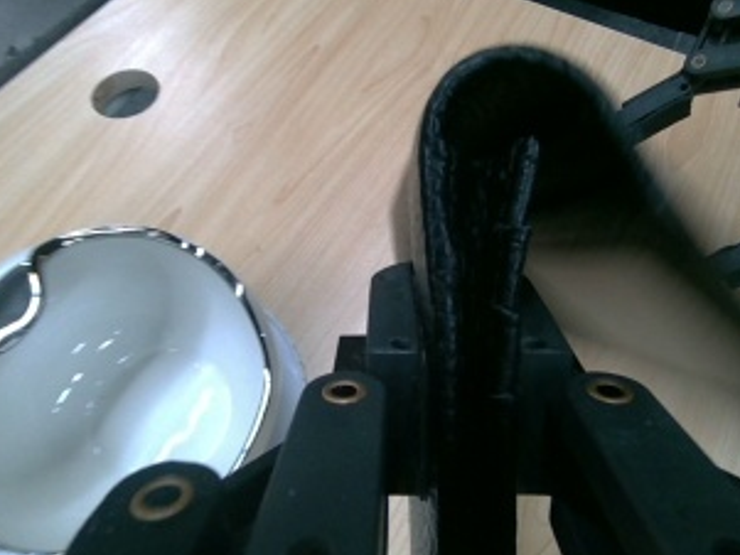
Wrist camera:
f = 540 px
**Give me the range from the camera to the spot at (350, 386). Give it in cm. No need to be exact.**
7 cm

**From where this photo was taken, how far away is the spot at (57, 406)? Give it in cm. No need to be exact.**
26 cm

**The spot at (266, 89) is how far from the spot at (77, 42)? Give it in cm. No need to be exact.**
16 cm

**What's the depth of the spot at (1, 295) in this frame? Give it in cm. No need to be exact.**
20 cm

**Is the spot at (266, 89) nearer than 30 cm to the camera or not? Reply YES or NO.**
NO

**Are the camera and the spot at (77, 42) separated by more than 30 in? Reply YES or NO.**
NO

